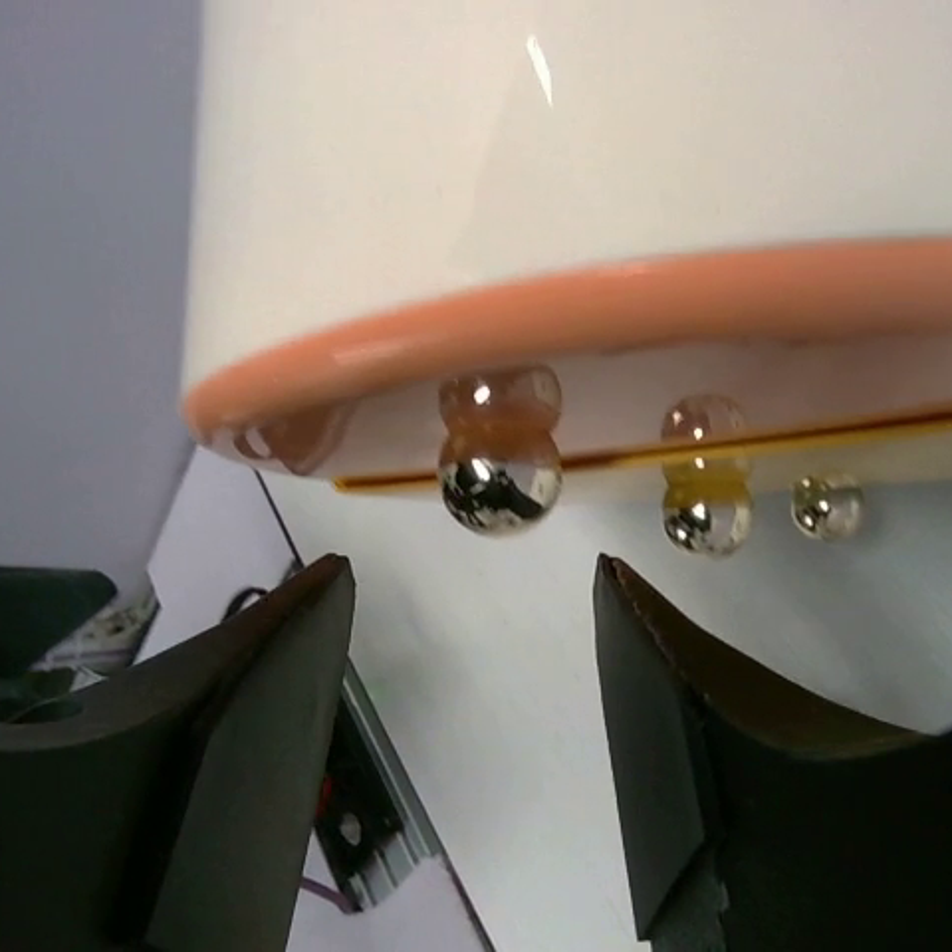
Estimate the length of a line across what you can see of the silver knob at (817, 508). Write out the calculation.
Physical size ~ 2.1 cm
Opposite edges: (792, 508), (861, 508)
Size in the image = 861 - 792 = 69 px
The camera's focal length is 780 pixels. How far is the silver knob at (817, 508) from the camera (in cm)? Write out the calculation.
Depth = focal length * physical size / size in the image = 780 * 2.1 / 69 = 23.7 cm
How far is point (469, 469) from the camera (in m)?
0.135
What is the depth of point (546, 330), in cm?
8.9
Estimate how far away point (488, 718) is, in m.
0.440
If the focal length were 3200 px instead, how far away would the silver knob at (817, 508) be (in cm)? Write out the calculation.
Depth = focal length * physical size / size in the image = 3200 * 2.1 / 69 = 97.4 cm
